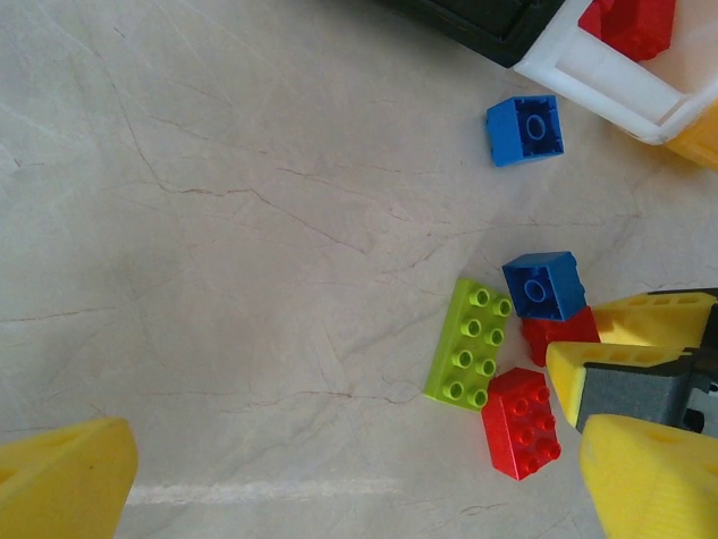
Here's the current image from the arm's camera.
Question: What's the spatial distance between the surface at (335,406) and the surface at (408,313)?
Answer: 5.8 centimetres

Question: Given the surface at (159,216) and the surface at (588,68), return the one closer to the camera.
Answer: the surface at (159,216)

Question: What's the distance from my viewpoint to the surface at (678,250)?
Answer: 32.5 centimetres

